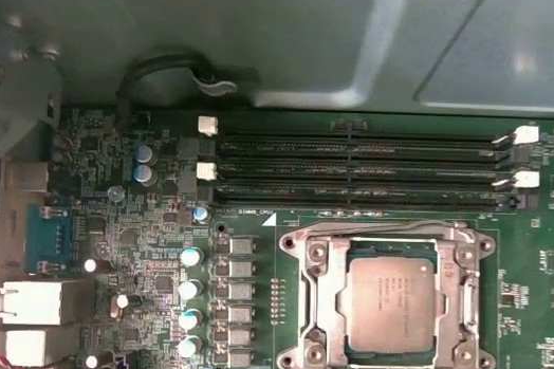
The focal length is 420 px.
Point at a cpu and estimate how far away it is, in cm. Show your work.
Position in the image: (390, 302)
Opposite edges: (338, 305), (435, 305)
Size in the image = 435 - 338 = 97 px
Physical size ≈ 4.4 cm
Distance = focal length · physical size / size in the image = 420 · 4.4 / 97 = 19.1 cm
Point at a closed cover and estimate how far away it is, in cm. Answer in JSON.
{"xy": [462, 296], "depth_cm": 19.4}
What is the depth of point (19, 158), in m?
0.17
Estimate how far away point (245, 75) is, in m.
0.18
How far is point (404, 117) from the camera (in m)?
0.20
